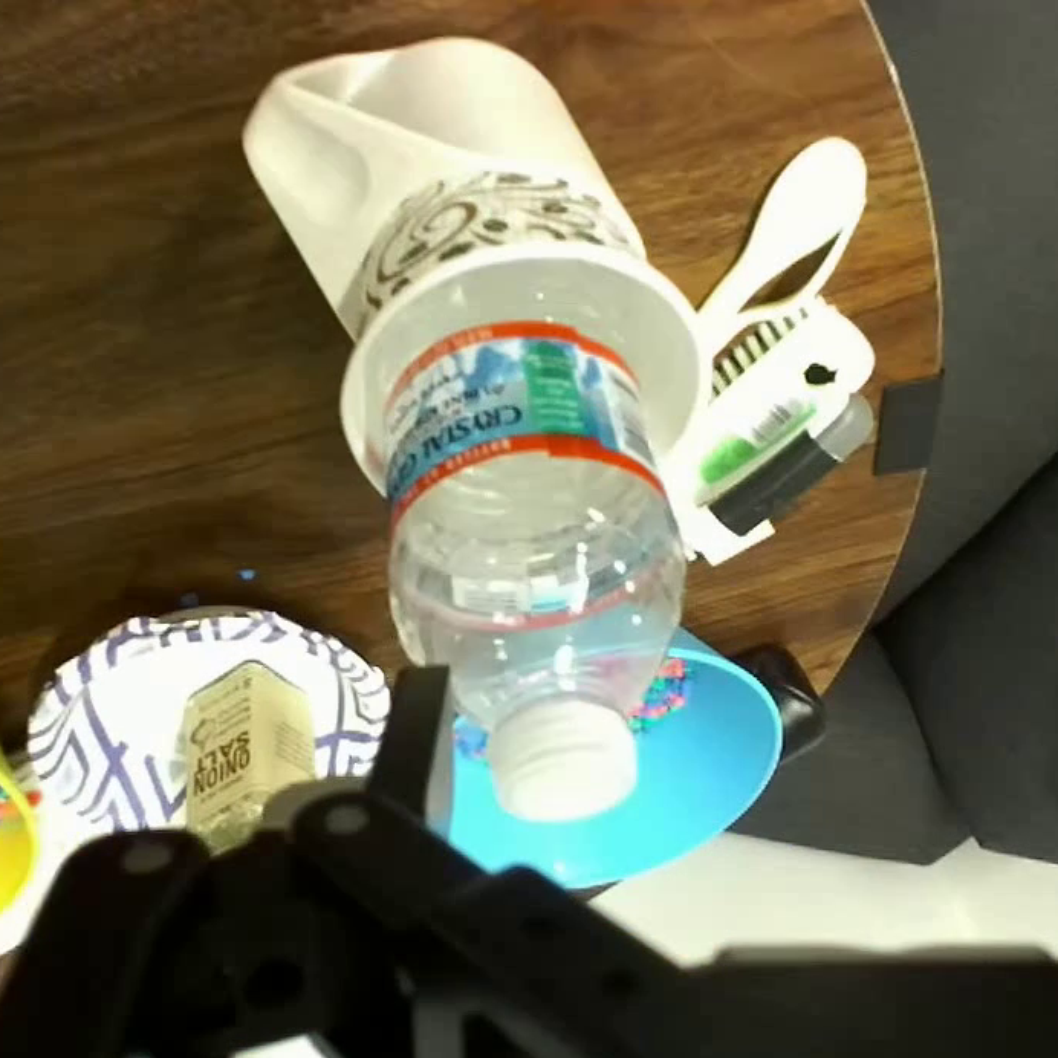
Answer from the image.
### Would a ruler show the bottle located at (537, 548) as wider than 1in? True or false?
True.

### Before I go further, how long is the bottle located at (537, 548)?
4.4in.

### What's the z-distance of the bottle located at (537, 548) from the camera?
8.6in.

